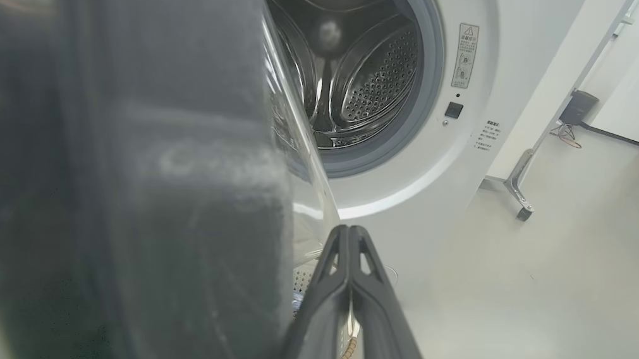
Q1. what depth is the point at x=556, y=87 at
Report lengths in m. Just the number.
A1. 1.031

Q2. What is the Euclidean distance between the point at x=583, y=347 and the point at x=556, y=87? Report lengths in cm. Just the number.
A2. 84.0

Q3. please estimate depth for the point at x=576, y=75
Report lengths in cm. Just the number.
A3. 99.9

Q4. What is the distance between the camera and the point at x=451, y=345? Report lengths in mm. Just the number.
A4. 643

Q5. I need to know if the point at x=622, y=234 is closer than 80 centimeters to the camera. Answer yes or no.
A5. no

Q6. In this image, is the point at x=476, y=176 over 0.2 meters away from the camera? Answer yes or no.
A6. yes

